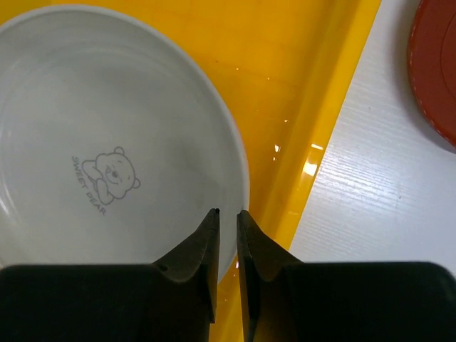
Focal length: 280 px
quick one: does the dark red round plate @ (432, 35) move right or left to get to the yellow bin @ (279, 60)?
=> left
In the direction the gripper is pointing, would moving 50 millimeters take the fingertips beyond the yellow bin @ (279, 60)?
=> No
